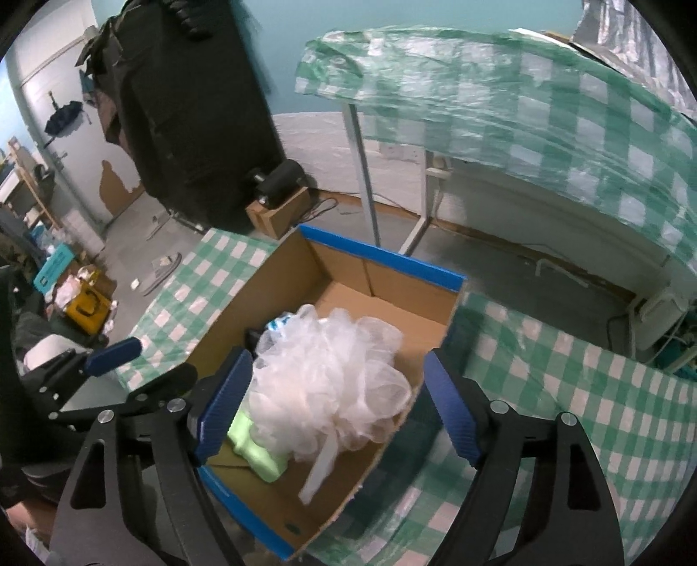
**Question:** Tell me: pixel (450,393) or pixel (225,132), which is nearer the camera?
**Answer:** pixel (450,393)

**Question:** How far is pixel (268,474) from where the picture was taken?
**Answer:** around 25.9cm

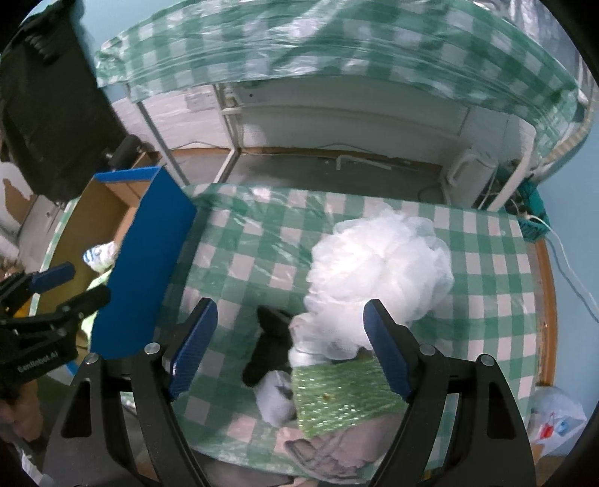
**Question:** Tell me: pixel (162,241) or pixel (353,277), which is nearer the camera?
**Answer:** pixel (353,277)

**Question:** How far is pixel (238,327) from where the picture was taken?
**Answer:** around 27.7cm

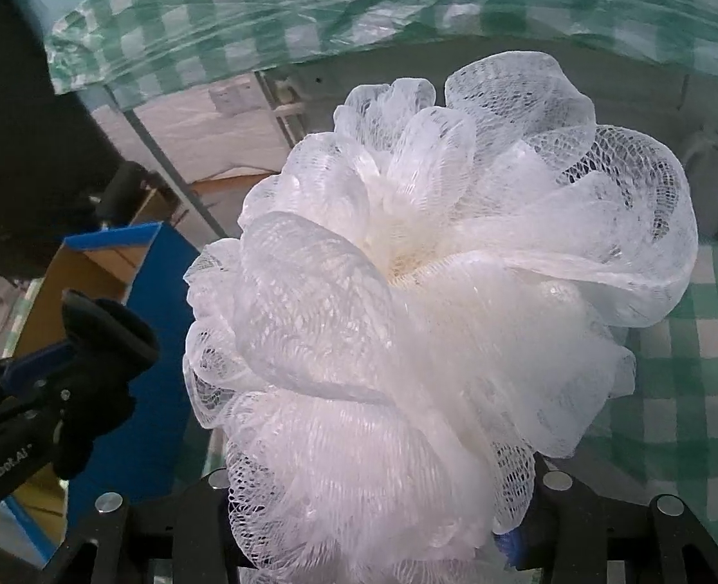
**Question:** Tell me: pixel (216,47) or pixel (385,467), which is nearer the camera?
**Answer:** pixel (385,467)

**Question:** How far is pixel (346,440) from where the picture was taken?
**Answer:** around 6.9cm

